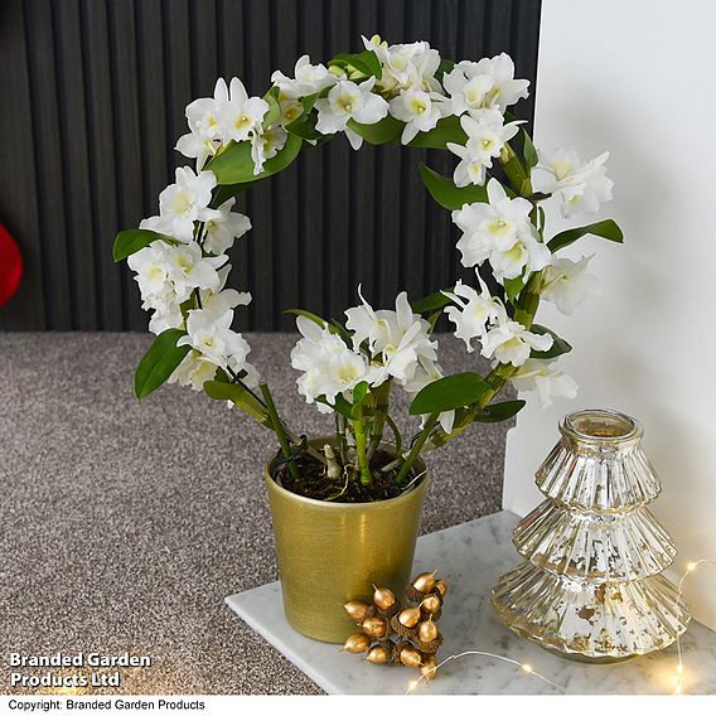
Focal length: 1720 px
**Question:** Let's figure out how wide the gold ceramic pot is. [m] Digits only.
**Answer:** 0.15

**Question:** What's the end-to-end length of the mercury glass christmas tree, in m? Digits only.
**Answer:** 0.20

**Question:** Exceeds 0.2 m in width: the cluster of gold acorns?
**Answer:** No

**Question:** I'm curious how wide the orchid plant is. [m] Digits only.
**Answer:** 0.37

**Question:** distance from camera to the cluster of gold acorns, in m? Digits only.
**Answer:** 1.35

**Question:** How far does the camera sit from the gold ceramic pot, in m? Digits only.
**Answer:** 1.36

